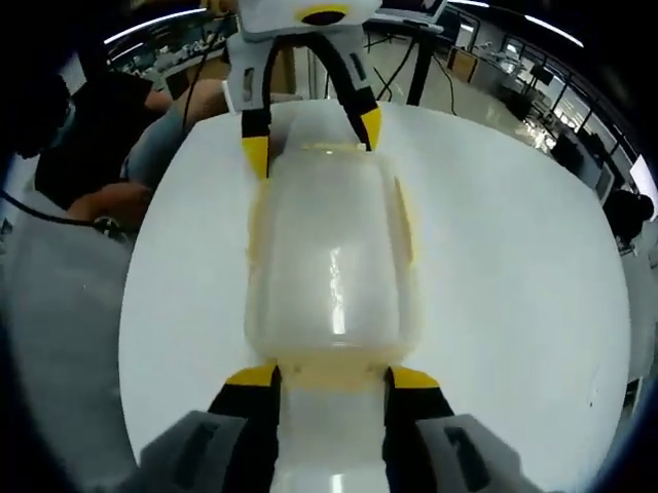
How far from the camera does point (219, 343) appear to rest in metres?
0.13

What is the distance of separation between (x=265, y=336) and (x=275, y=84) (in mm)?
1719

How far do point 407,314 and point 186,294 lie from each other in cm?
16.3

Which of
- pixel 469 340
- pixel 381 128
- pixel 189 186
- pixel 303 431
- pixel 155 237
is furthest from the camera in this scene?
pixel 381 128

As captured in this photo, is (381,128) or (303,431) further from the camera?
(381,128)

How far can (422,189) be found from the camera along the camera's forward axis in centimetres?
18.0

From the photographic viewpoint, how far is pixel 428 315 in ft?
0.45

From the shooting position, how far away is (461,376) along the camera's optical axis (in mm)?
119

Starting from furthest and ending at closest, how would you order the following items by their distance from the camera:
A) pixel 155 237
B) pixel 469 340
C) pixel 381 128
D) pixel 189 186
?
pixel 381 128 > pixel 189 186 > pixel 155 237 > pixel 469 340

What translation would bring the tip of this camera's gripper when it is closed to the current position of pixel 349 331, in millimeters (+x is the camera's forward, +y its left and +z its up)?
(4, 0, 13)

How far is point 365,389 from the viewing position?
0.12 metres

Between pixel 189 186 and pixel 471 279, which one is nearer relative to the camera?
pixel 471 279

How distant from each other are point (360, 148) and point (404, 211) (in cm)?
8.6

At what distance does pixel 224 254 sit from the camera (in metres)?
0.15

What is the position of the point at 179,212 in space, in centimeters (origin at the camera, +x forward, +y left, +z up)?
(16.9, 14.8, 5.1)

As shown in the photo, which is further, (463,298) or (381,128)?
(381,128)

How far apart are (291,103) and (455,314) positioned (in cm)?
32.7

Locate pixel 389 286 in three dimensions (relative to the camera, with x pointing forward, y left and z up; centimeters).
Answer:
(14.4, -4.0, -1.5)

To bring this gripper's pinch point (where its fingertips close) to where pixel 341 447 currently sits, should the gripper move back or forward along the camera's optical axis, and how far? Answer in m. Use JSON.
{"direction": "back", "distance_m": 0.026}

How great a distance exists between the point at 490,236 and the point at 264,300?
203 mm

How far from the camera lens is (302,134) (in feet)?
0.69

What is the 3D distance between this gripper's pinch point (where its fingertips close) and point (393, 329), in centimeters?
3.2

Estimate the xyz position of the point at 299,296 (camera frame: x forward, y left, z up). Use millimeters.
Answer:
(141, 21, -21)

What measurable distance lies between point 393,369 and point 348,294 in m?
0.06

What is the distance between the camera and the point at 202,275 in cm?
14.5

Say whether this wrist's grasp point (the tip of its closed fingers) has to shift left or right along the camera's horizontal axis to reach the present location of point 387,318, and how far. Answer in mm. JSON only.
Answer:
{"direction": "right", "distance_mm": 25}

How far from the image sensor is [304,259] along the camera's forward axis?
15.1cm
